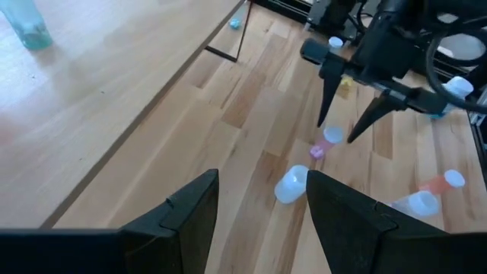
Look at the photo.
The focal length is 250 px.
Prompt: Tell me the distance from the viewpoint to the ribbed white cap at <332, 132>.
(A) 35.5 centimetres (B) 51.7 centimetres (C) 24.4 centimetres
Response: A

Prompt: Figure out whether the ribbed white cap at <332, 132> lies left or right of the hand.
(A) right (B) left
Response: A

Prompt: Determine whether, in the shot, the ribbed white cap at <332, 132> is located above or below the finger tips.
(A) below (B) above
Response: B

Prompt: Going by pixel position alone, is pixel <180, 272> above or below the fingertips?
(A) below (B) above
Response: A

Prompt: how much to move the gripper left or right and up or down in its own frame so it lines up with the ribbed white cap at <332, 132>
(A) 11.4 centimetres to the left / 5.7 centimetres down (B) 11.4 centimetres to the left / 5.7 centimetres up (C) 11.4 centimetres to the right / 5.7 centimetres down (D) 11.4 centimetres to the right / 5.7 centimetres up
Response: C

